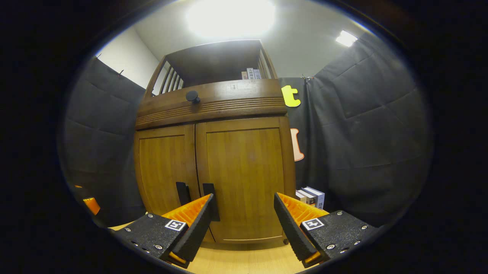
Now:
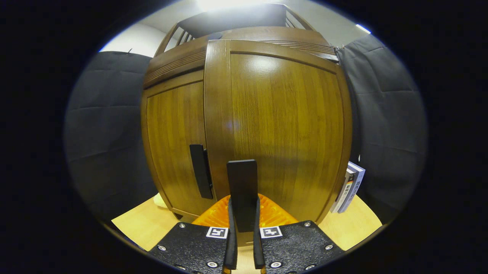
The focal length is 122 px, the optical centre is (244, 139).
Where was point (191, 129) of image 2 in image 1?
[175, 171]
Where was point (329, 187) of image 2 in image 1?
hidden
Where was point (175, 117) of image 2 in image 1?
[164, 160]
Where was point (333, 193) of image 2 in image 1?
hidden
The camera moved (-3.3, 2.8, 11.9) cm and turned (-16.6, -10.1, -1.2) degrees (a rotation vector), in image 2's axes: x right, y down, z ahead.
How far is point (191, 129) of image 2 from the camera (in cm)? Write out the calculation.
Same point in image 1: (175, 171)
Lens distortion: too large to triangulate
Estimated depth: about 24.9 cm
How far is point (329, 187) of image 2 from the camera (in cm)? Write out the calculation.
Same point in image 1: hidden, so can't triangulate
Estimated depth: about 21.7 cm
